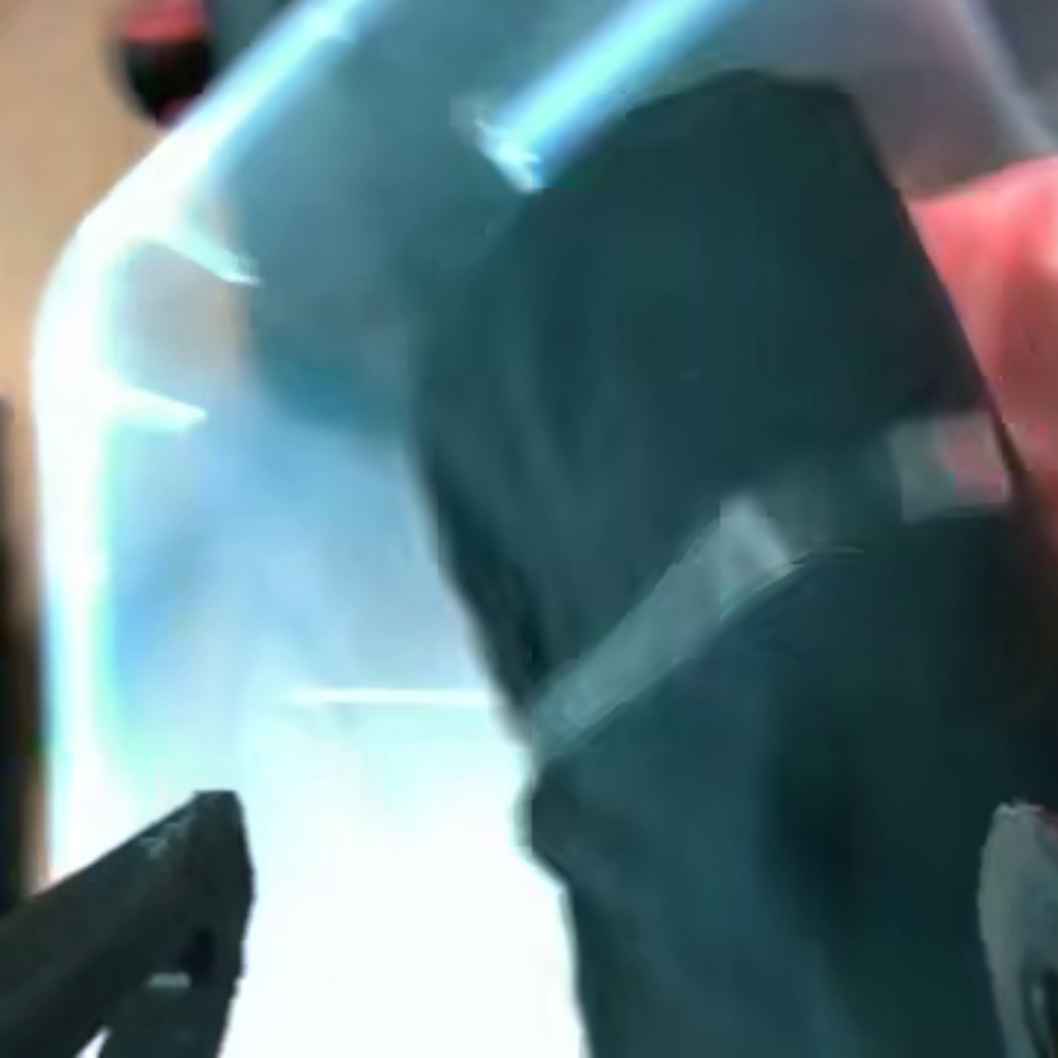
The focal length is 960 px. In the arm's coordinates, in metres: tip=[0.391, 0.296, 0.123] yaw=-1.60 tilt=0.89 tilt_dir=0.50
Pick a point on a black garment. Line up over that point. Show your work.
Black garment: pixel (803, 648)
Going straight down, the gripper lands at: (780, 864)
Gap right in the picture ~ 0.005 m
Gap up in the picture ~ 0.028 m
Picture right, in the arm's axes = (cos(yaw), sin(yaw)) = (cos(-1.60), sin(-1.60)) = (-0.029, -1.000)
Picture up, in the arm's axes = (-sin(yaw), cos(yaw)) = (1.000, -0.029)
Move = gap right * picture right + gap up * picture up = 0.005 * (-0.029, -1.000) + 0.028 * (1.000, -0.029) = (0.028, -0.006) m
Target = tip + move = (0.391, 0.296) + (0.028, -0.006) = (0.419, 0.290) m
Distance to move = sqrt(0.028**2 + (-0.006)**2) = 0.029 m
Lined up to begin with (within 0.02 m)? 0.029 >= 0.02, so no
